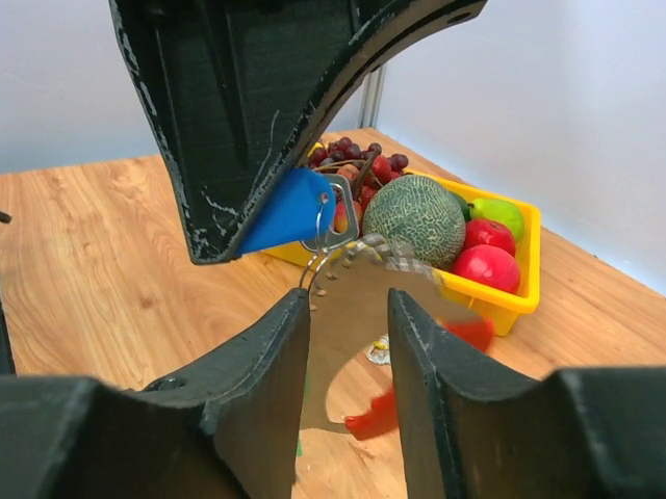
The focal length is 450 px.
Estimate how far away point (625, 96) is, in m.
0.612
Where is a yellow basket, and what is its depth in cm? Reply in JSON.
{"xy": [498, 306], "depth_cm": 45.5}
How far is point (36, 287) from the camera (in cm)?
44.9
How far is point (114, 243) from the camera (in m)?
0.528
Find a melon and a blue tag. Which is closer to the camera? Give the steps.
Melon: at (413, 215), depth ≈ 47.7 cm
Blue tag: at (284, 224), depth ≈ 14.0 cm
Depths: 14.0 < 47.7
Closer to the camera: blue tag
